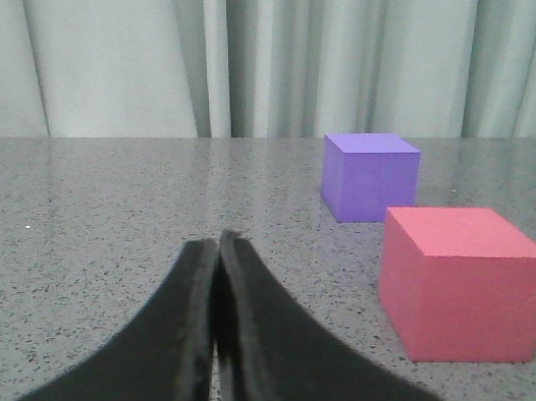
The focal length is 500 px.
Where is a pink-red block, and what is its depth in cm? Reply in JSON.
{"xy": [461, 285], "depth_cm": 23.9}
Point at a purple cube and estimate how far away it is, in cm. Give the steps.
Position in the image: (370, 168)
Edge pixels: (323, 177), (417, 177)
Apparent size = 417 − 323 = 94 px
True size ≈ 7.9 cm
Depth = focal length × true size / apparent size = 500 × 7.9 / 94 = 42.0 cm
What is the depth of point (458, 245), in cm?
24.5
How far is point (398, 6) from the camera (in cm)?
65.1
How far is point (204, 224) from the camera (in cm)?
40.8
